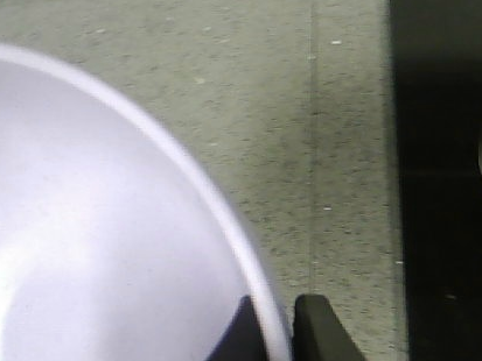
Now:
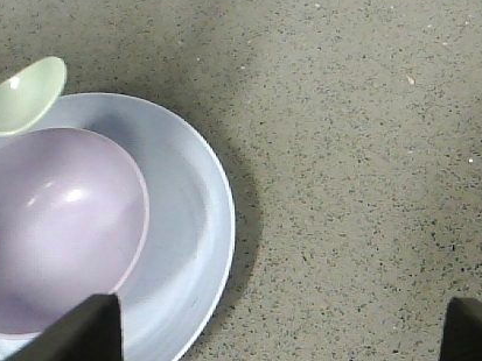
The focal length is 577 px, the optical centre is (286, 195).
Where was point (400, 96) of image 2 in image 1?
[194, 96]
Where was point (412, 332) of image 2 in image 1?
hidden
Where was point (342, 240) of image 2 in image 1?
hidden
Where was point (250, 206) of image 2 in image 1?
hidden
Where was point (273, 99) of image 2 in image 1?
hidden
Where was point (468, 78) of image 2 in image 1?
[250, 67]
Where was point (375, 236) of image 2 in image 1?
hidden
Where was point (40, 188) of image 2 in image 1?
out of view
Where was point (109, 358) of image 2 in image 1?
on the gripper
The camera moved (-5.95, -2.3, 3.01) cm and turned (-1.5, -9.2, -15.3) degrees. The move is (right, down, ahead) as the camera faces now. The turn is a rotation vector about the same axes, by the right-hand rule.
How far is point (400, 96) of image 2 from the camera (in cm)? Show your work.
Same point in image 1: (194, 96)
Lens distortion: small
Corrected for the turn = (194, 96) rotated by (1.5, 9.2, 15.3) degrees = (317, 73)
Shift in x = 317 - 400 = -83 px
Pixels from centre = 317 - 286 = 31 px
Depth = (focal length × move right - pixels from centre × move ahead) / shift = (577 × (-5.95) - 31 × 3.01) / (-83) = (-3433.15 - 93.31) / (-83) = -3526.46 / (-83) = 42.5 cm
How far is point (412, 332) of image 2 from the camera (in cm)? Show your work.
Same point in image 1: hidden, so can't triangulate
Depth by eye ≈ 35.3 cm
